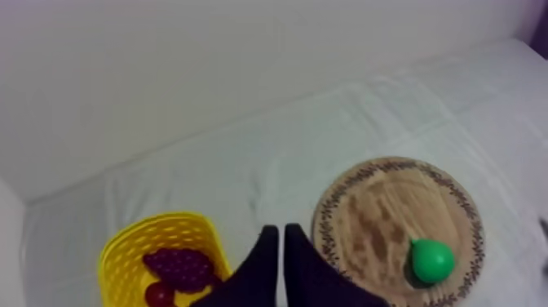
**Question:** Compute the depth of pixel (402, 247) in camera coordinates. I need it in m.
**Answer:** 0.492 metres

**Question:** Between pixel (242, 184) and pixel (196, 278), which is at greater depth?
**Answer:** Pixel (242, 184)

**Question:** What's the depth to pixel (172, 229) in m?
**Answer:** 0.458 metres

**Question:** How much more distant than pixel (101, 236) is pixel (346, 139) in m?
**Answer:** 0.113 metres

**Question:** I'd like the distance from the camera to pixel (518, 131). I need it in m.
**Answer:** 0.612 metres

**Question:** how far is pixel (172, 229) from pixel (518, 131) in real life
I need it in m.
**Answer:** 0.801 metres

